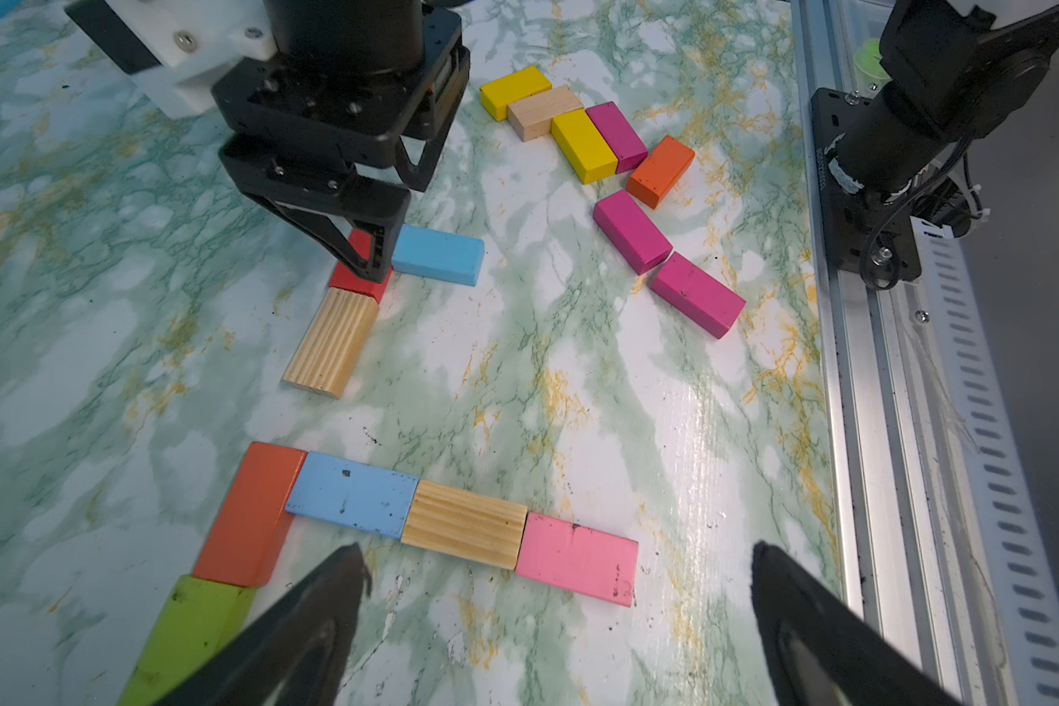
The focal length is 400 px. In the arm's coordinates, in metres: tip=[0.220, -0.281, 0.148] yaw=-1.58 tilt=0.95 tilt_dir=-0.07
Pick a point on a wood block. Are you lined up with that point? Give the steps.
Wood block: at (468, 525)
Spot straight below the gripper: (529, 564)
Gap right in the image ≈ -0.032 m
Gap up in the image ≈ 0.017 m
Image right, in the arm's axes = (cos(yaw), sin(yaw)) = (cos(-1.58), sin(-1.58)) = (-0.009, -1.000)
Image up, in the arm's axes = (-sin(yaw), cos(yaw)) = (1.000, -0.009)
Move = gap right × image right + gap up × image up = -0.032 × (-0.009, -1.000) + 0.017 × (1.000, -0.009) = (0.017, 0.032) m
New position = tip + move = (0.220, -0.281) + (0.017, 0.032) = (0.237, -0.249) m
Distance to move = √(0.017² + 0.032²) = 0.036 m
Lined up (within 0.02 m)? 0.036 ≥ 0.02, so no
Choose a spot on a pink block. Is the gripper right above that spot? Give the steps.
Pink block: at (573, 558)
Spot straight below the gripper: (529, 564)
Gap right in the image ≈ 0.022 m
Gap up in the image ≈ 0.002 m
Image right, in the arm's axes = (cos(yaw), sin(yaw)) = (cos(-1.58), sin(-1.58)) = (-0.009, -1.000)
Image up, in the arm's axes = (-sin(yaw), cos(yaw)) = (1.000, -0.009)
Move = gap right × image right + gap up × image up = 0.022 × (-0.009, -1.000) + 0.002 × (1.000, -0.009) = (0.002, -0.022) m
New position = tip + move = (0.220, -0.281) + (0.002, -0.022) = (0.222, -0.303) m
Distance to move = √(0.002² + (-0.022)²) = 0.022 m
Lined up (within 0.02 m)? 0.022 ≥ 0.02, so no
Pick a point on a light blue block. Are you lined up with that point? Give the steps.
Light blue block: at (356, 495)
Spot straight below the gripper: (529, 564)
Gap right in the image ≈ -0.089 m
Gap up in the image ≈ 0.029 m
Image right, in the arm's axes = (cos(yaw), sin(yaw)) = (cos(-1.58), sin(-1.58)) = (-0.009, -1.000)
Image up, in the arm's axes = (-sin(yaw), cos(yaw)) = (1.000, -0.009)
Move = gap right × image right + gap up × image up = -0.089 × (-0.009, -1.000) + 0.029 × (1.000, -0.009) = (0.030, 0.089) m
New position = tip + move = (0.220, -0.281) + (0.030, 0.089) = (0.250, -0.192) m
Distance to move = √(0.030² + 0.089²) = 0.094 m
Lined up (within 0.02 m)? 0.094 ≥ 0.02, so no
